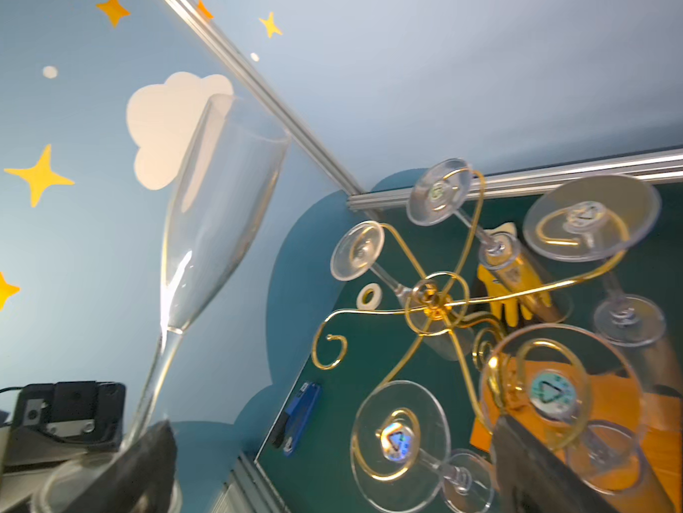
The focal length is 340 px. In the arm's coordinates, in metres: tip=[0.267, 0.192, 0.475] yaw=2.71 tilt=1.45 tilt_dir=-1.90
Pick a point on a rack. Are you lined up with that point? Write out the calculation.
Rack: at (432, 298)
Spot straight below the gripper: below the picture
Error right in the picture ≈ -0.001 m
Error up in the picture ≈ 0.152 m
Picture right, in the arm's axes = (cos(yaw), sin(yaw)) = (cos(2.71), sin(2.71)) = (-0.908, 0.418)
Picture up, in the arm's axes = (-sin(yaw), cos(yaw)) = (-0.418, -0.908)
Move = error right · picture right + error up · picture up = -0.001 · (-0.908, 0.418) + 0.152 · (-0.418, -0.908) = (-0.063, -0.138) m
Goal = tip + move = (0.267, 0.192) + (-0.063, -0.138) = (0.204, 0.054) m
Distance to move = √((-0.063)² + (-0.138)²) = 0.152 m
Lined up (within 0.02 m)? 0.152 ≥ 0.02, so no
